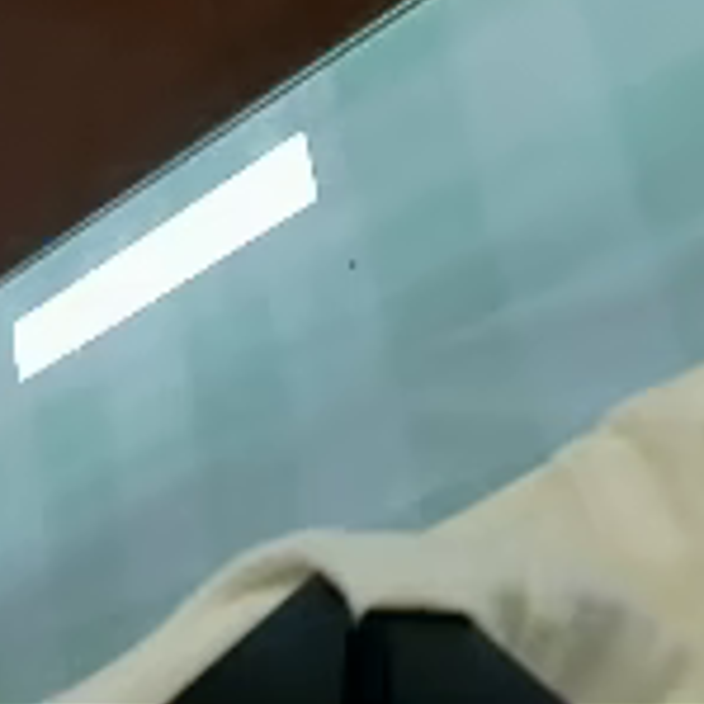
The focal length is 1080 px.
- depth from camera for the spot at pixel (597, 125)
Measure in inches.
- Around 11.1 in.
- How much distance separates the camera from the spot at pixel (300, 200)? Measure in inches.
- Around 13.6 in.
- quick q: the spot at pixel (517, 418) farther from cam than the spot at pixel (252, 191)? Reply YES or NO.
- NO.
